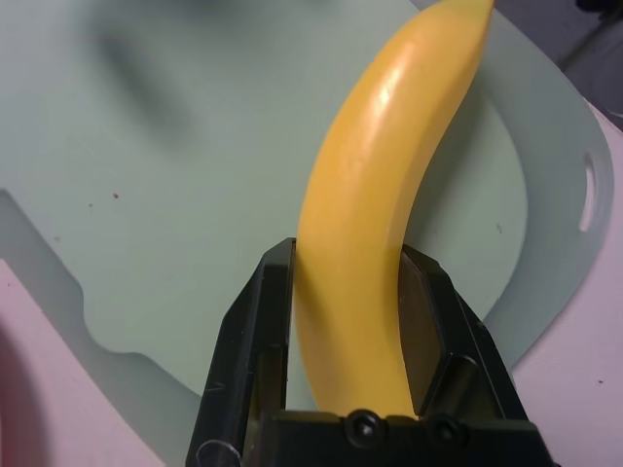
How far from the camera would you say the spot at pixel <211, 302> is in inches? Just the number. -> 6.8
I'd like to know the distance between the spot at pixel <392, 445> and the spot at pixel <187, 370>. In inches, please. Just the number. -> 5.5
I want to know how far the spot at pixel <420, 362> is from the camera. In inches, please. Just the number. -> 3.9
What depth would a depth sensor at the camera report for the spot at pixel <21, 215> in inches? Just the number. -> 7.6
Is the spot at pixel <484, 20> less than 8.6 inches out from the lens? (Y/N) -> Y
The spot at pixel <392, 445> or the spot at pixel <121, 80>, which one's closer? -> spot at pixel <392, 445>
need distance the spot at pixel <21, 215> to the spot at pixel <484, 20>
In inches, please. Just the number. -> 8.8
